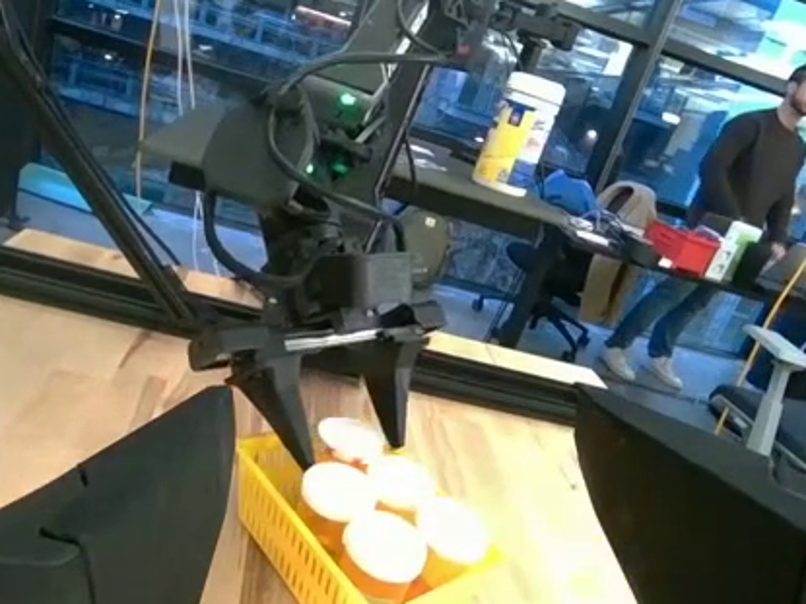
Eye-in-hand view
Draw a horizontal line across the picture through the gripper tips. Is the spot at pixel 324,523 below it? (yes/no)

yes

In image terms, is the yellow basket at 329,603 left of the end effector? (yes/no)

yes

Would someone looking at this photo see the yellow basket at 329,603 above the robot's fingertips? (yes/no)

no

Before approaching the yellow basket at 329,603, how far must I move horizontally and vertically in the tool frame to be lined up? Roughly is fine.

0.03 meters to the left, 0.21 meters down

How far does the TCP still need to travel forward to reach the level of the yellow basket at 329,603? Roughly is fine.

0.16 meters

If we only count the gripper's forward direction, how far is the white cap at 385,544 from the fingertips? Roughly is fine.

0.17 meters

